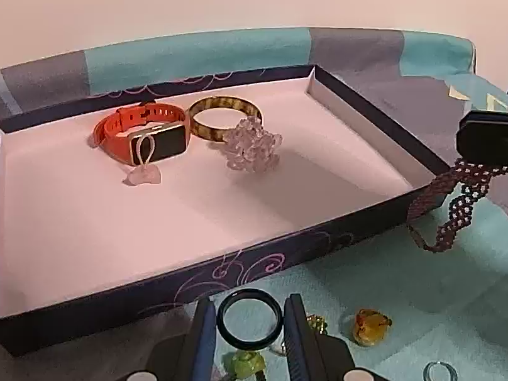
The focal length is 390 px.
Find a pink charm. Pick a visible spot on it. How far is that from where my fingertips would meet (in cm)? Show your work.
Where the fingertips would meet: at (247, 310), depth ≈ 13.1 cm
Pink charm: at (249, 148), depth ≈ 27.3 cm
Forward = object depth - fingertip depth = 27.3 - 13.1 = 14.2 cm
Right of the fingertips ≈ 0.2 cm
Down from the fingertips ≈ -7.8 cm
Straight-line distance = √(forward² + right² + down²) = √(14.2² + 0.2² + (-7.8)²) = 16.2 cm
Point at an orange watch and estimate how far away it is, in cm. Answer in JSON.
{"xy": [151, 144], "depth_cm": 25.8}
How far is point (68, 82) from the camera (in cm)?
32.3
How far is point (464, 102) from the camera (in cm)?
42.4
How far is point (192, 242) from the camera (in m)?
0.221
